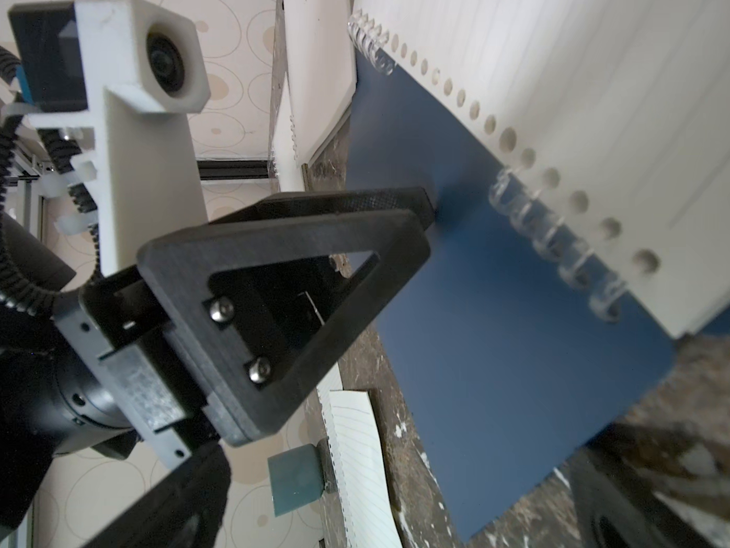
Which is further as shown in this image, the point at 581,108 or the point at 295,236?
the point at 295,236

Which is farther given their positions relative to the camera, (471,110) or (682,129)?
(471,110)

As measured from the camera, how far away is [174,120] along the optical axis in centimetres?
14.2

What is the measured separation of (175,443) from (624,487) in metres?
0.120

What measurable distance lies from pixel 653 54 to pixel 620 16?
0.036 feet

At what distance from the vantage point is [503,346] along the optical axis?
0.116 m

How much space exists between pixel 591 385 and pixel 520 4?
95 millimetres

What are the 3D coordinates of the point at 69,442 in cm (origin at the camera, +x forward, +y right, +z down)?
(16.5, -12.4, 6.6)

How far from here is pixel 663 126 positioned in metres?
0.061

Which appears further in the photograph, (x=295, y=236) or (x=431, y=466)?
(x=431, y=466)

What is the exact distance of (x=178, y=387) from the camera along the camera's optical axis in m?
0.113

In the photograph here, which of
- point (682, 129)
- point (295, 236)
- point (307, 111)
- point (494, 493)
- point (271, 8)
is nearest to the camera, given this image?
point (682, 129)

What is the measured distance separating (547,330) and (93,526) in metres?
0.786

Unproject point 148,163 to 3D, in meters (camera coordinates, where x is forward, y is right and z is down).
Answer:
(0.131, -0.076, -0.037)

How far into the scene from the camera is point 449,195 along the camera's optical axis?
132mm

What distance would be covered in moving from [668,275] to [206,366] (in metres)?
0.118

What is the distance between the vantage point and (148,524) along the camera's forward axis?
0.238 ft

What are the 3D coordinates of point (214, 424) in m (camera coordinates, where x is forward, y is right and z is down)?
(0.120, -0.047, 0.045)

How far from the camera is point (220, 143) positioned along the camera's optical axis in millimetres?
749

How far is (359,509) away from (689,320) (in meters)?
0.358

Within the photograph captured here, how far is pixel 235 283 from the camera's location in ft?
0.365

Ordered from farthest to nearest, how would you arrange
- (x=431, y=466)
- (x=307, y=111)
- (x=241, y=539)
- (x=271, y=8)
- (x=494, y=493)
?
(x=241, y=539) → (x=271, y=8) → (x=307, y=111) → (x=431, y=466) → (x=494, y=493)

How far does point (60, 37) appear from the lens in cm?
11.4
